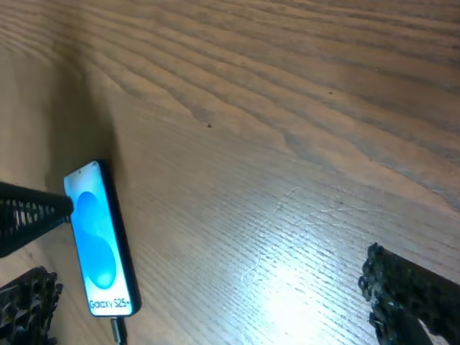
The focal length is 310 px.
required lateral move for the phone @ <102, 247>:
left
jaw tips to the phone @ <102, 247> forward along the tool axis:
7.1 in
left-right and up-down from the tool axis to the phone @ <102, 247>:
left 3.8 in, then down 5.1 in
